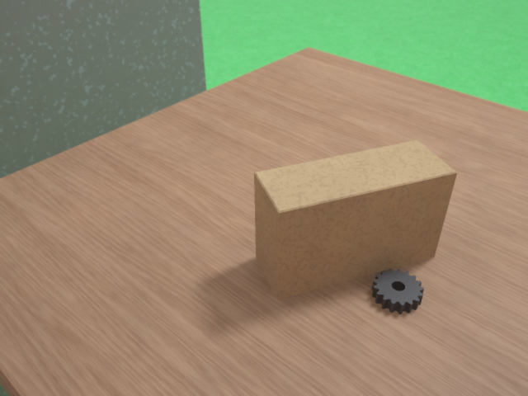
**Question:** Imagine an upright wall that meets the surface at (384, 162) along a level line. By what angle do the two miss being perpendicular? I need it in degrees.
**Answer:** 0 deg

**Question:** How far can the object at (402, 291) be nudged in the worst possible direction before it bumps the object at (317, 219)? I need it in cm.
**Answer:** 0.6 cm

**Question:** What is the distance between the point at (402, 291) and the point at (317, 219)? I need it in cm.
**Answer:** 7.6 cm

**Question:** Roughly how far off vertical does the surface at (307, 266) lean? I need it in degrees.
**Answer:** 0 deg

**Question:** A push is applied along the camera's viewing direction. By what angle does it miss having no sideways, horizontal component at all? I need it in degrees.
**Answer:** 53 deg

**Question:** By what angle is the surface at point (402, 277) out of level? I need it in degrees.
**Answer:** 1 deg

